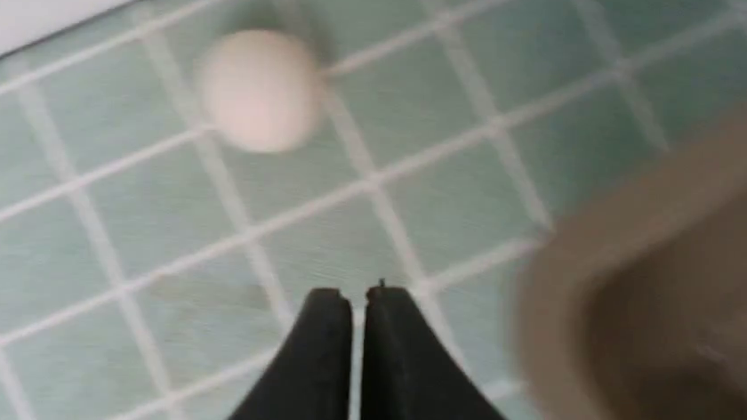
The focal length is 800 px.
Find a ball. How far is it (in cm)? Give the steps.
Location: (261, 80)
Endpoints: (200, 91), (323, 91)
Size in pixels = 323 - 200 = 123 px
Real size ≈ 4.1 cm
Distance = focal length * real size / size in pixels = 800 * 4.1 / 123 = 26.7 cm
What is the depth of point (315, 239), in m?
0.266
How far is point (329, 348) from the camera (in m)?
0.095
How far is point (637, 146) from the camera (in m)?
0.267
